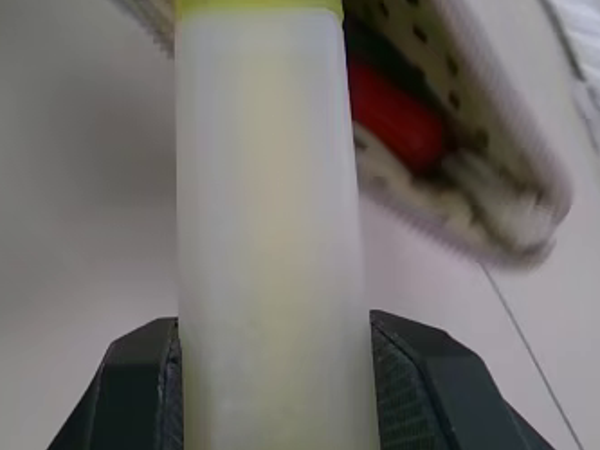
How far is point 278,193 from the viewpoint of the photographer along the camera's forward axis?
0.094 m

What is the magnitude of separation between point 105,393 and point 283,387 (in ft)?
0.076

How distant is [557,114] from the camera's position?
1.208ft

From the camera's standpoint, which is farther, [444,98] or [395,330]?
[444,98]

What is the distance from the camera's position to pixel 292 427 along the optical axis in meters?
0.083

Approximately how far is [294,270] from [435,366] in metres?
0.022

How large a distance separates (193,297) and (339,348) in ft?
0.063

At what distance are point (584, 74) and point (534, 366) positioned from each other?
172 millimetres

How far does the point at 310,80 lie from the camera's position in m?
0.099

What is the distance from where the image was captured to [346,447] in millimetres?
83

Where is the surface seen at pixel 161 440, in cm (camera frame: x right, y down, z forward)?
(-1.3, 2.0, 6.5)

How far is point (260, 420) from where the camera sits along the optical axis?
0.271 feet

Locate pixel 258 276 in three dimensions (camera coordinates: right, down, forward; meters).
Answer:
(-0.005, 0.007, 0.089)

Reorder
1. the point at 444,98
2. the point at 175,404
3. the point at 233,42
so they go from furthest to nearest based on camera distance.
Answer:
1. the point at 444,98
2. the point at 233,42
3. the point at 175,404

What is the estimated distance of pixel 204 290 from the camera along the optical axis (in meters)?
0.088

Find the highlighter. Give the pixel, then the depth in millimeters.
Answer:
(269,254), 91 millimeters

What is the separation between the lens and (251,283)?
89mm

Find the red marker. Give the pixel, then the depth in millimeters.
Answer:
(402, 123), 129 millimeters

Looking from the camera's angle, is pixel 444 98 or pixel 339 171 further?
pixel 444 98
